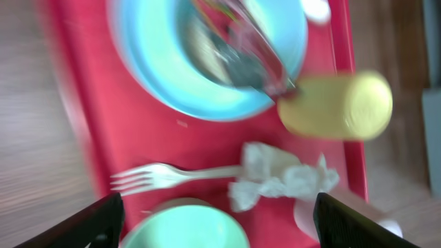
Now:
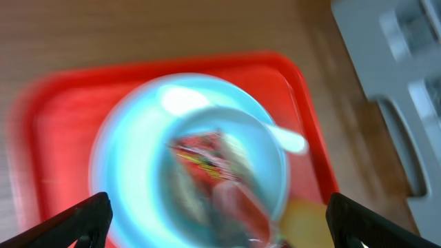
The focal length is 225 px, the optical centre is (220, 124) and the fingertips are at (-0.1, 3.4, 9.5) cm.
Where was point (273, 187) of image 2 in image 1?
[286, 49]
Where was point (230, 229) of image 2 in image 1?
[245, 63]
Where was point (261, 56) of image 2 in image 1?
out of view
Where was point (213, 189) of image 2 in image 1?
[230, 29]
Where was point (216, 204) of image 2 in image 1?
[231, 43]
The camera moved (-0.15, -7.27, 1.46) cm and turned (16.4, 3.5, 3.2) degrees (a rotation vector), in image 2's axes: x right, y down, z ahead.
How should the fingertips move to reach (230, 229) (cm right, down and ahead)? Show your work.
Match in image 1: (245, 63)
Lens distortion: small
Without the rotation = (245, 63) rotated by (-16.4, -3.5, -3.2) degrees = (229, 128)
Disparity in y = 128 − 229 = -101 px
Pixels from centre = 128 − 124 = 4 px
Depth = (focal length × move down − pixels from centre × move ahead) / disparity = (225 × (-7.27) − 4 × 1.46) / (-101) = (-1635.75 − 5.84) / (-101) = -1641.59 / (-101) = 16.3 cm
Right of the camera = (x − centre x) × depth / focal length = (230 − 220) × 16.3 / 225 = 0.7 cm
Down from the camera = (y − centre y) × depth / focal length = (229 − 124) × 16.3 / 225 = 7.6 cm
From the fingertips = (right, down, depth) − fingertips = (0.7, 7.6, 16.3) − (-0.1, 3.4, 9.5) = (0.8, 4.2, 6.8) cm
Between the fingers? no
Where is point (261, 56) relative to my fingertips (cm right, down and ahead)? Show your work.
Match in image 1: out of view, so can't triangulate
Depth ≈ 27.2 cm
Right of the camera = (x − centre x) × depth / focal length = (261 − 220) × 27.2 / 225 = 5.0 cm
Down from the camera = (y − centre y) × depth / focal length = (56 − 124) × 27.2 / 225 = -8.2 cm
From the fingertips = (right, down, depth) − fingertips = (5.0, -8.2, 27.2) − (-0.1, 3.4, 9.5) = (5.1, -11.6, 17.7) cm
Between the fingers? no
